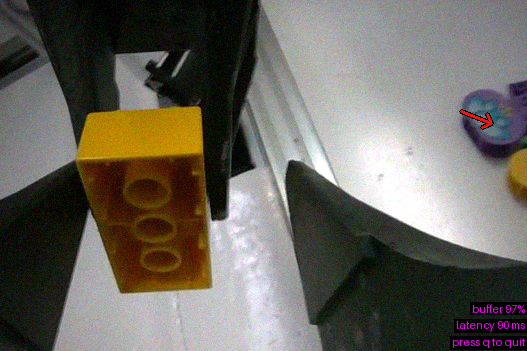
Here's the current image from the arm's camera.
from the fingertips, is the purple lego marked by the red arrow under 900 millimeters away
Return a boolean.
true
